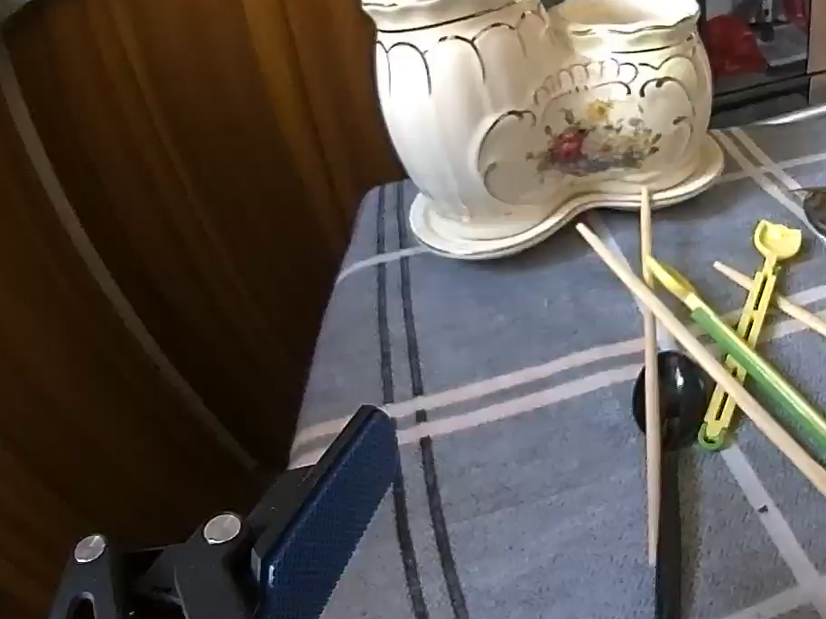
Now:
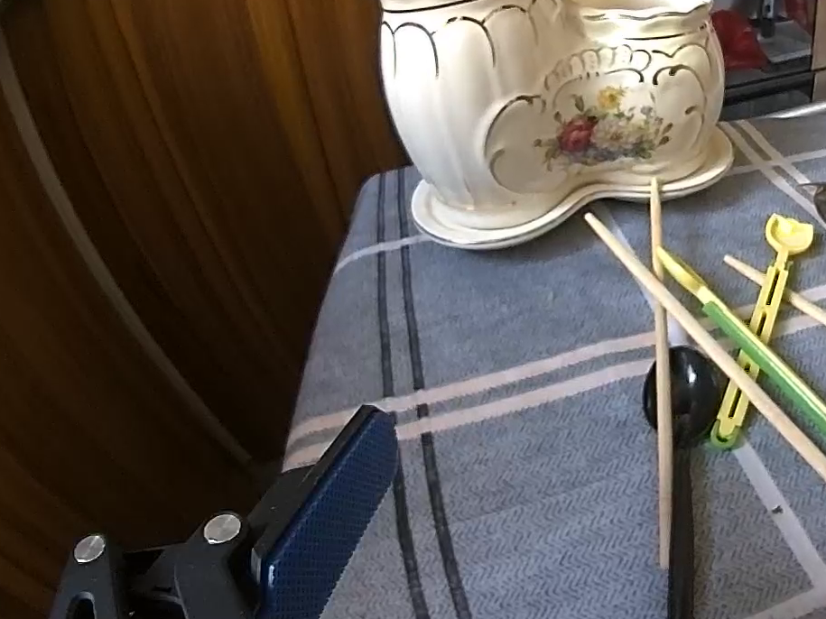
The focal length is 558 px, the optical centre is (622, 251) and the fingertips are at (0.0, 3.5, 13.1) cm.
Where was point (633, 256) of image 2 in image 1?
[624, 264]
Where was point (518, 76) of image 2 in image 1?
[508, 91]
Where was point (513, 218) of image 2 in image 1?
[507, 229]
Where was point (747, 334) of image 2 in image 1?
[733, 339]
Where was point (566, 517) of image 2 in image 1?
[559, 517]
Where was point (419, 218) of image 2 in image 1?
[417, 230]
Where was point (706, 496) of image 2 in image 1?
[694, 497]
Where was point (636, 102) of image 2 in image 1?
[625, 114]
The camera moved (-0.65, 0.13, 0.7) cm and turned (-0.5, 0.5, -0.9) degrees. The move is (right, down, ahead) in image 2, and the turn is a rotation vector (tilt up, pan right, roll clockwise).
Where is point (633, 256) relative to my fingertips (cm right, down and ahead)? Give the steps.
Match in image 1: (624, 264)
Lens distortion: small
With the camera's turn undone = (624, 264) rotated by (0.5, -0.5, 0.9) degrees = (619, 259)
Disparity in x = 619 - 633 = -14 px
Pixels from centre = 619 - 622 = -3 px
Depth = (focal length * move right - pixels from centre * move ahead) / disparity = (558 * (-0.65) - (-3) * 0.7) / (-14) = (-362.7 - (-2.1)) / (-14) = -360.6 / (-14) = 25.8 cm
Right of the camera = (x - centre x) * depth / focal length = (633 - 622) * 25.8 / 558 = 0.5 cm
Down from the camera = (y - centre y) * depth / focal length = (256 - 251) * 25.8 / 558 = 0.2 cm
Offset = (right, down, depth) - fingertips = (0.5, 0.2, 25.8) - (0.0, 3.5, 13.1) = (0.5, -3.3, 12.7) cm
Is that point where the fingertips would close? no
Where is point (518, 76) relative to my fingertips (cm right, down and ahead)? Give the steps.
Match in image 1: (508, 91)
Lens distortion: small
With the camera's turn undone = (508, 91) rotated by (0.5, -0.5, 0.9) degrees = (505, 84)
Disparity in x = 505 - 518 = -13 px
Pixels from centre = 505 - 622 = -117 px
Depth = (focal length * move right - pixels from centre * move ahead) / disparity = (558 * (-0.65) - (-117) * 0.7) / (-13) = (-362.7 - (-81.9)) / (-13) = -280.8 / (-13) = 21.6 cm
Right of the camera: about -4.2 cm
Down from the camera: about -7.1 cm
Offset = (right, down, depth) - fingertips = (-4.2, -7.1, 21.6) - (0.0, 3.5, 13.1) = (-4.2, -10.6, 8.5) cm
Is that point where the fingertips would close? no
